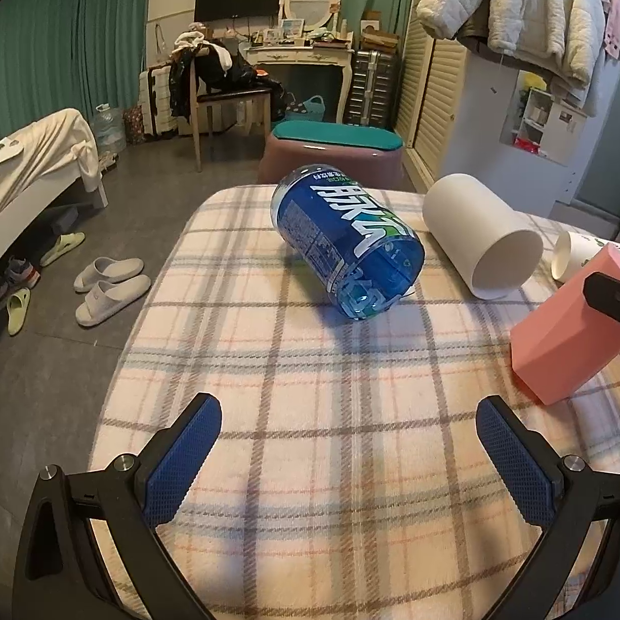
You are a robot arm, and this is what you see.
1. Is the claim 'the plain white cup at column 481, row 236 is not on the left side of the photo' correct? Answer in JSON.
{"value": "yes"}
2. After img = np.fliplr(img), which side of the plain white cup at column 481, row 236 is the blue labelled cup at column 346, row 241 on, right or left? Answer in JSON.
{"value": "right"}
